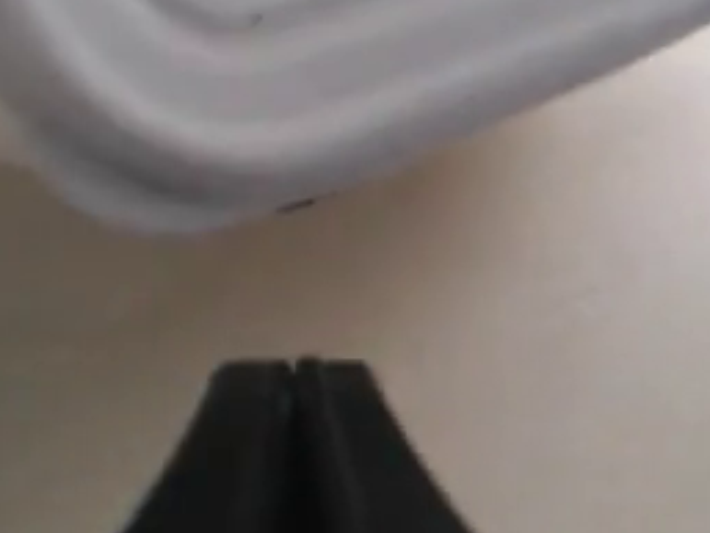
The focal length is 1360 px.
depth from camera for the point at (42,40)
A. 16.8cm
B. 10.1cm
B
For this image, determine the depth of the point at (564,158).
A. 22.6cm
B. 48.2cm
A
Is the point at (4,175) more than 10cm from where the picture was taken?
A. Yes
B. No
A
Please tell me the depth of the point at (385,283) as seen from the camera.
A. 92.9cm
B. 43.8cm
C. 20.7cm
C
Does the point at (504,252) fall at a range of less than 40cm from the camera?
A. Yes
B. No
A
